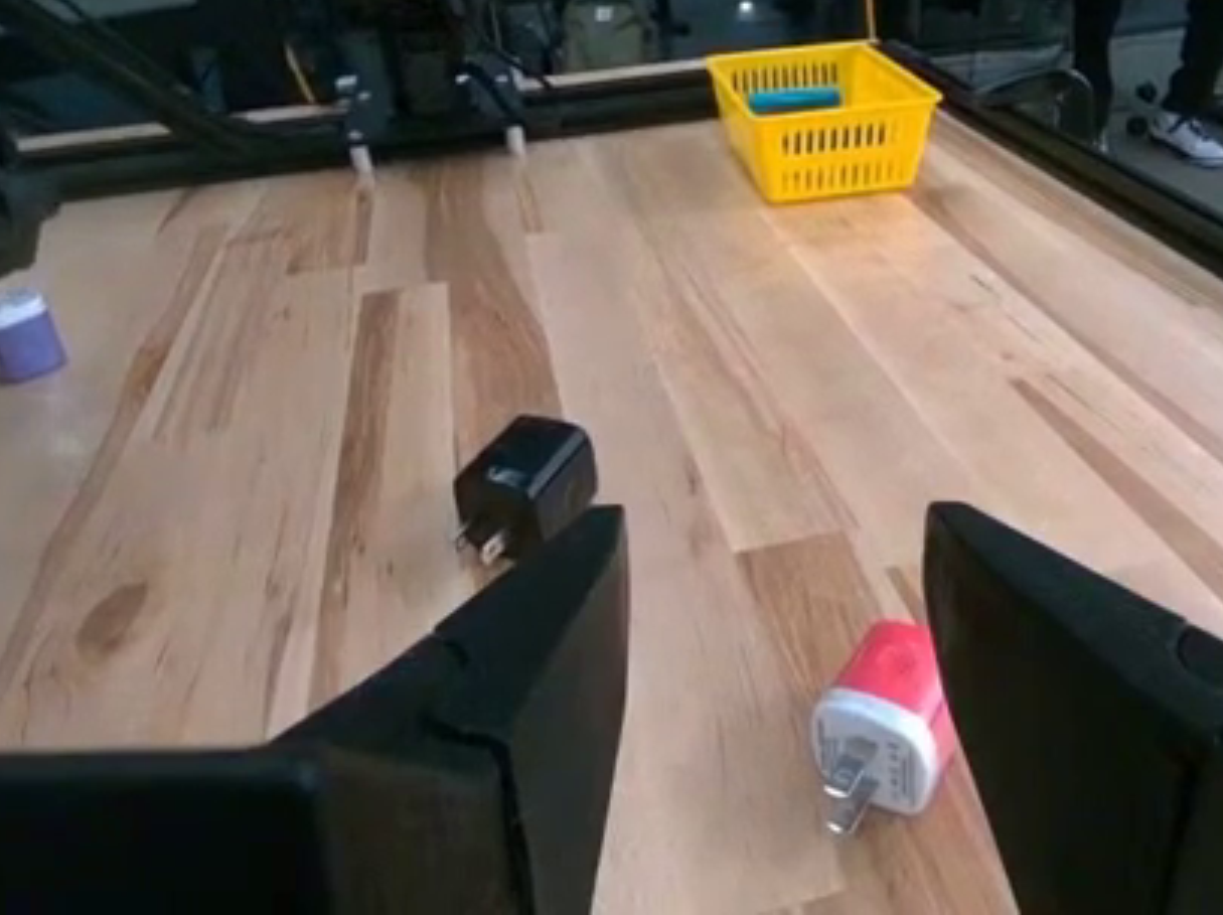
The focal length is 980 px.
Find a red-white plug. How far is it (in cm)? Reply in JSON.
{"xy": [880, 723], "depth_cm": 22.0}
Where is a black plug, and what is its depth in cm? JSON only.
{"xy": [523, 487], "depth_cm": 30.8}
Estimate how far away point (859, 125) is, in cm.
58.3
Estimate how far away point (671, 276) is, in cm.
52.3
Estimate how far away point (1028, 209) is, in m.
0.572
